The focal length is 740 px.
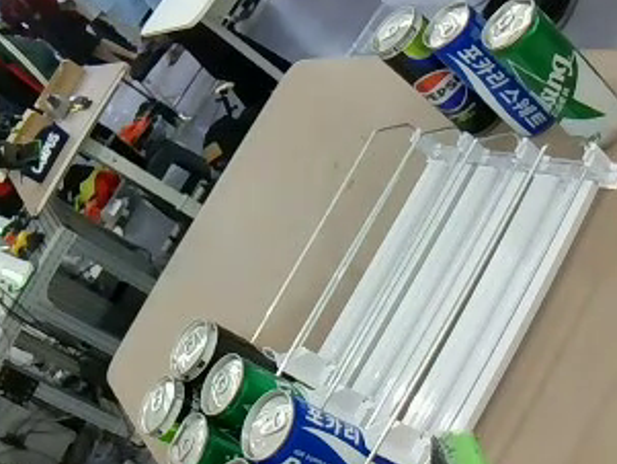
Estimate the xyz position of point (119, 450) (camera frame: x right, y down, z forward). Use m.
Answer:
(-0.815, 0.943, 3.049)

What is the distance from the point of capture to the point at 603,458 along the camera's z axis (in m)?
0.44

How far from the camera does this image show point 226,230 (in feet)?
3.46

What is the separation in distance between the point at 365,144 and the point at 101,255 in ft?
7.05

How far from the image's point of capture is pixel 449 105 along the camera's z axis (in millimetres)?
678

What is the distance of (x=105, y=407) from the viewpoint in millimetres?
2895

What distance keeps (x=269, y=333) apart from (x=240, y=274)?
145 mm

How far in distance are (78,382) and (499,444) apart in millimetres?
2895

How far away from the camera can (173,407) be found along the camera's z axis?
0.59 meters

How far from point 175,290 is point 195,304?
8.7cm

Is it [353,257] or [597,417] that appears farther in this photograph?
[353,257]

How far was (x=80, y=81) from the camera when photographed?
289.8 centimetres

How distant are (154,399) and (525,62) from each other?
410 millimetres

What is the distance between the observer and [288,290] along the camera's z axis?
2.762ft

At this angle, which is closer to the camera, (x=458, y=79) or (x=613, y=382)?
(x=613, y=382)

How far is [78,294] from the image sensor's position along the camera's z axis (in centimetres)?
297.8

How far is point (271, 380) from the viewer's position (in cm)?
56.5

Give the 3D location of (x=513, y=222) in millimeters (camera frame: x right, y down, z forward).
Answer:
(173, -9, 611)

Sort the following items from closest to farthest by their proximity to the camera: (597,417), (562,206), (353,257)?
(597,417) → (562,206) → (353,257)

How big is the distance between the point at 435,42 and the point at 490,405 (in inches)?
11.68

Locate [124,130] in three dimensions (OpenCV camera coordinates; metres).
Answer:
(-1.049, -0.586, 4.131)

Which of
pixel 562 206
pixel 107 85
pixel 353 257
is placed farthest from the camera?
pixel 107 85

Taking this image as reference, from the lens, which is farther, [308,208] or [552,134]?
[308,208]
